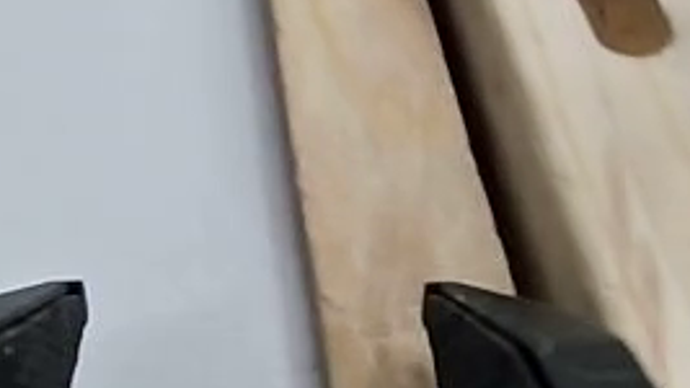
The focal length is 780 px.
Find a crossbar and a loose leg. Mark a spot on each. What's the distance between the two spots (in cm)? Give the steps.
Crossbar: pixel (373, 135), depth ≈ 12.4 cm
Loose leg: pixel (644, 120), depth ≈ 11.2 cm
Offset across the image ≈ 3.6 cm
Depth offset = 12.4 - 11.2 = 1.2 cm
Distance = √(offset across the image² + depth offset²) = √(3.6² + 1.2²) = 3.8 cm
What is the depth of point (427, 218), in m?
0.117
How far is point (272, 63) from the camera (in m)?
0.141
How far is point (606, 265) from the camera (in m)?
0.101
